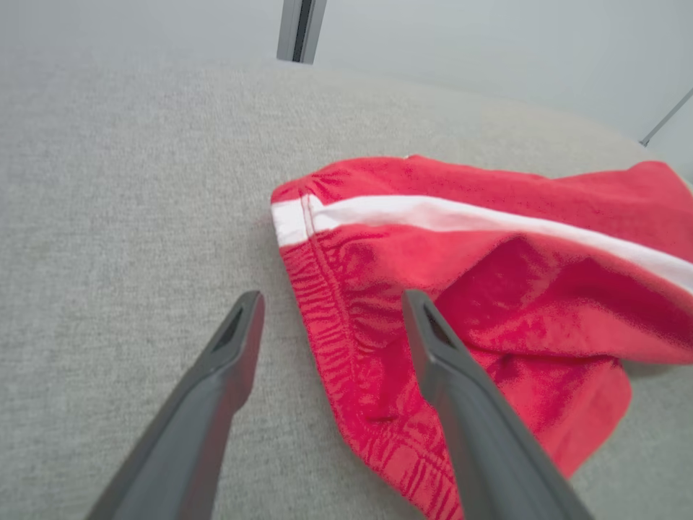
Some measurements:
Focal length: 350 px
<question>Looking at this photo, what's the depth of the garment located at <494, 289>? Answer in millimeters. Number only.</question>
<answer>153</answer>
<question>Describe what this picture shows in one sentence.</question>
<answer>Two dark gripper fingers reach over a red piece of fabric with a white stripe, which lies crumpled on a grey surface.</answer>
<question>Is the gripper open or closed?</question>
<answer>It is open.</answer>
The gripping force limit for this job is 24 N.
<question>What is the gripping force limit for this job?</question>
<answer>24 N</answer>
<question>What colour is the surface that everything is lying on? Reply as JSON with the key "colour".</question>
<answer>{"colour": "grey"}</answer>
